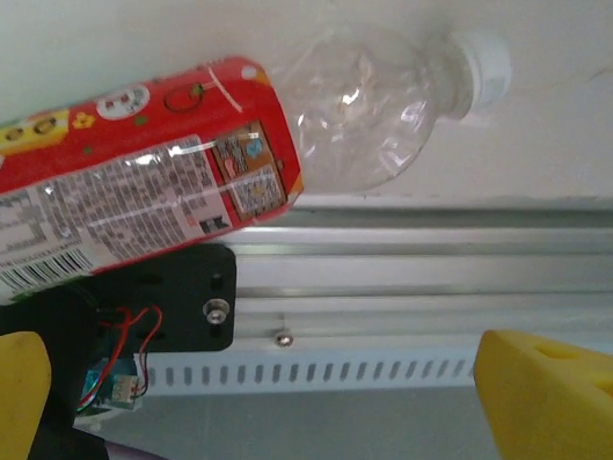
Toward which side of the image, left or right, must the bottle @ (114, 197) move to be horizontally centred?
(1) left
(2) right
2
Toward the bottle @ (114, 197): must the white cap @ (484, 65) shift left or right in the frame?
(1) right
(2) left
2
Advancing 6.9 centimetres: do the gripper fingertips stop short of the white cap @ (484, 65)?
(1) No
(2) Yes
2
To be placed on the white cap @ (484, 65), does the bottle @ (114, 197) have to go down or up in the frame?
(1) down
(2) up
2
